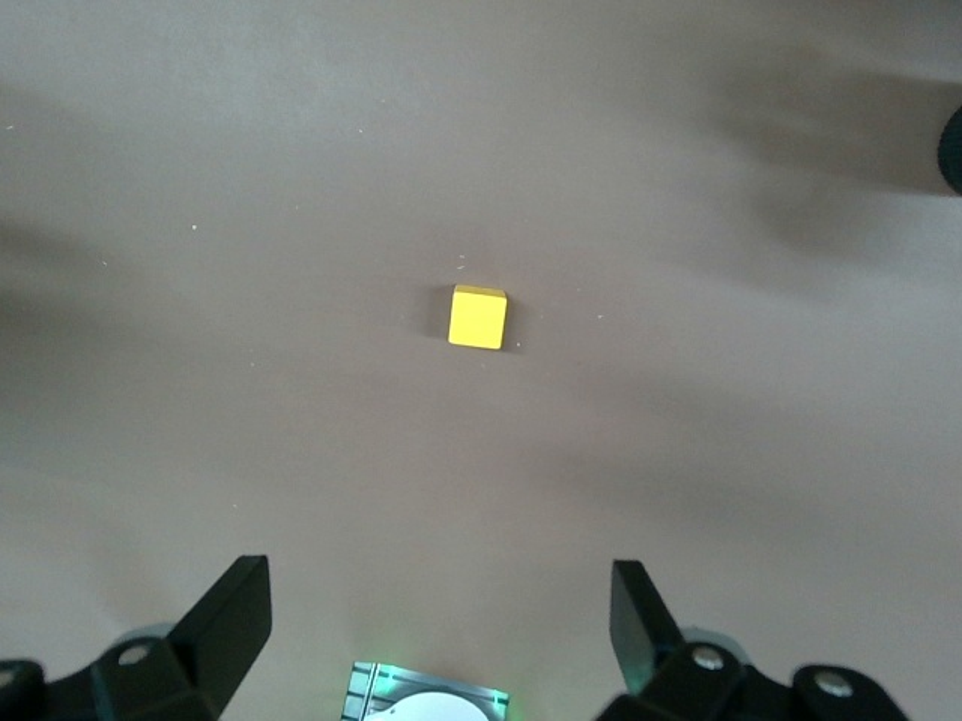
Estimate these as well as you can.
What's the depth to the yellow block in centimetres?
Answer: 53.6 centimetres
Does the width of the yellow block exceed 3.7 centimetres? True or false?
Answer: True
